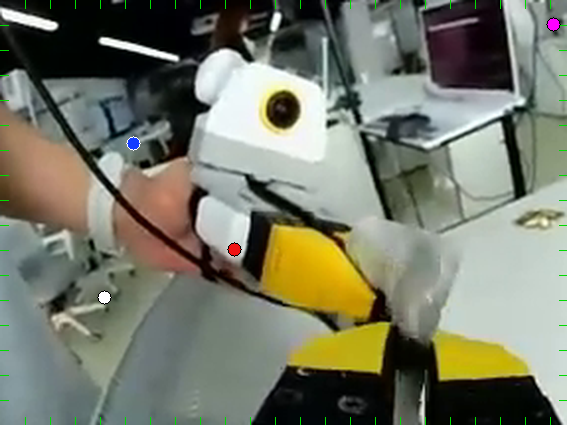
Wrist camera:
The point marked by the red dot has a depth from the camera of 0.6 feet.
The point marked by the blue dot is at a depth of 16.4 feet.
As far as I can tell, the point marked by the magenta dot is 10.4 feet from the camera.
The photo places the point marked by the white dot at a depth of 9.4 feet.
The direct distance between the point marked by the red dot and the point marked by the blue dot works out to 17.2 feet.
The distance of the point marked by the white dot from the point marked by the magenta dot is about 15.3 feet.
